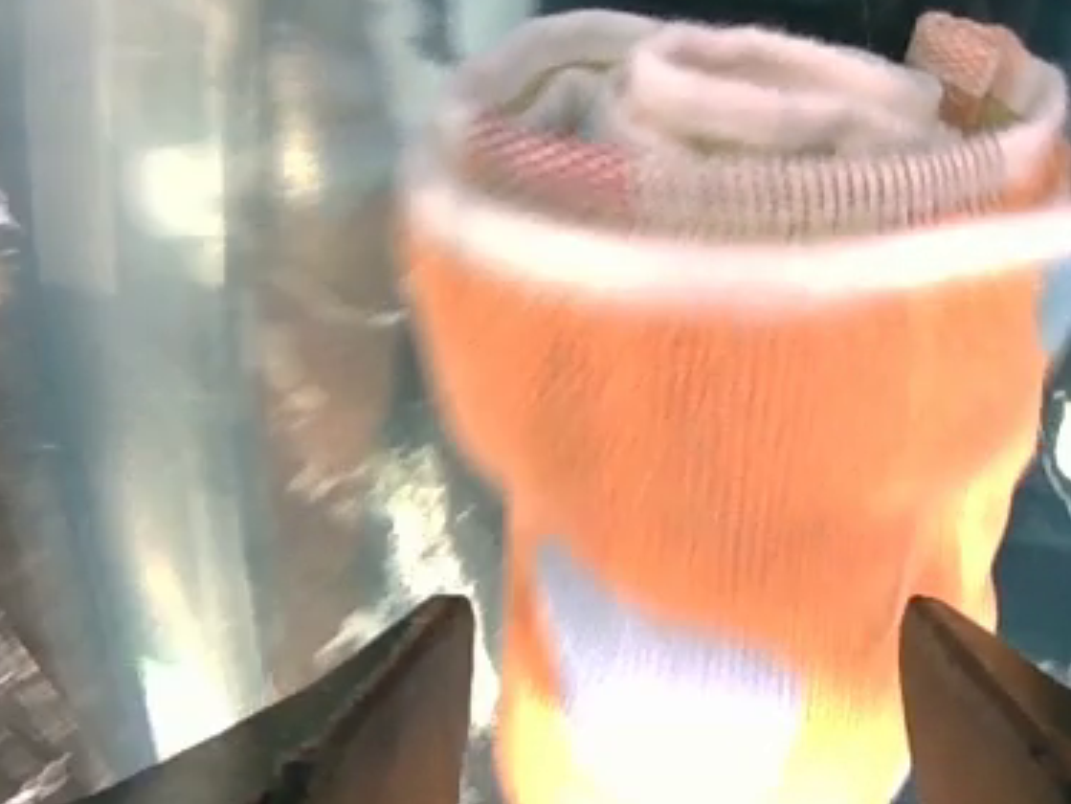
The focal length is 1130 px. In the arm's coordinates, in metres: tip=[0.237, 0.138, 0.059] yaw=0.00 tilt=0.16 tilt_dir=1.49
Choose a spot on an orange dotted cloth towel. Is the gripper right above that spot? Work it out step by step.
Orange dotted cloth towel: pixel (753, 285)
Going straight down, the gripper lands at: (684, 623)
Gap right in the image ≈ 0.007 m
Gap up in the image ≈ 0.053 m
Image right, in the arm's axes = (cos(yaw), sin(yaw)) = (cos(0.00), sin(0.00)) = (1.000, 0.000)
Image up, in the arm's axes = (-sin(yaw), cos(yaw)) = (0.000, 1.000)
Move = gap right × image right + gap up × image up = 0.007 × (1.000, 0.000) + 0.053 × (0.000, 1.000) = (0.007, 0.053) m
Goal = tip + move = (0.237, 0.138) + (0.007, 0.053) = (0.244, 0.191) m
Length of the move = √(0.007² + 0.053²) = 0.053 m
Lined up (within 0.02 m)? 0.053 ≥ 0.02, so no
